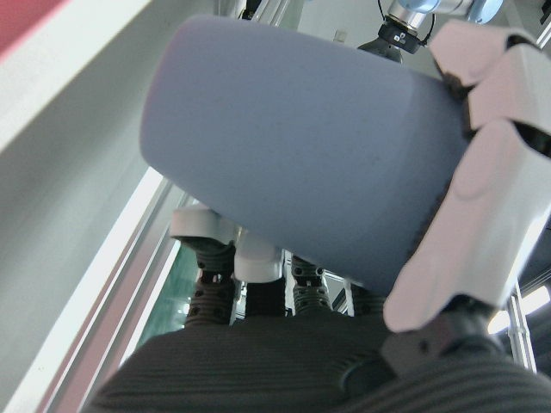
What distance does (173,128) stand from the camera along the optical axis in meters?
0.107

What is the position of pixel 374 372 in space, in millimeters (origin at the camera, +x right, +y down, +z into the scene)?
(18, 31, 75)

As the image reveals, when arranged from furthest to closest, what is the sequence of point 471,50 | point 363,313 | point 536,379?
point 363,313 → point 471,50 → point 536,379

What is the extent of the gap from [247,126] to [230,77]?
0.54 inches

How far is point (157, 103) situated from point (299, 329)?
0.226ft

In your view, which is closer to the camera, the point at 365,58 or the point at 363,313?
the point at 365,58

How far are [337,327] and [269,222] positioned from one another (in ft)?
0.109

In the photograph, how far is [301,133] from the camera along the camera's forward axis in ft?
0.324

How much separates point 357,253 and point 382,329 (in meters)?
0.021

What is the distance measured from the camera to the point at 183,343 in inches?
3.44

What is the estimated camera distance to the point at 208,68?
0.341 feet

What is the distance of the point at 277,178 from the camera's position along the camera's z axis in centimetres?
10.2

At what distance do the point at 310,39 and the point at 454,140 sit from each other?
1.72 inches

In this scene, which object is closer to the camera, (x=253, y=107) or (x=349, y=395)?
(x=349, y=395)

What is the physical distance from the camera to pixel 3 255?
454 mm

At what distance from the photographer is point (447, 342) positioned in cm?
6.4

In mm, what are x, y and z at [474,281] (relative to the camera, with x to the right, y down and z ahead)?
(33, 12, 67)

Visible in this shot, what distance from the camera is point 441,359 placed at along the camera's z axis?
62mm

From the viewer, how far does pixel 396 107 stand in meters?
0.096

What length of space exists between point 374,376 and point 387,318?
1.1 cm

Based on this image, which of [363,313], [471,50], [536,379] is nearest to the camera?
[536,379]

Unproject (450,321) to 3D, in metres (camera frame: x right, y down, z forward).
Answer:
(0.029, 0.018, 0.066)

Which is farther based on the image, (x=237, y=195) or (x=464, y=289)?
(x=237, y=195)
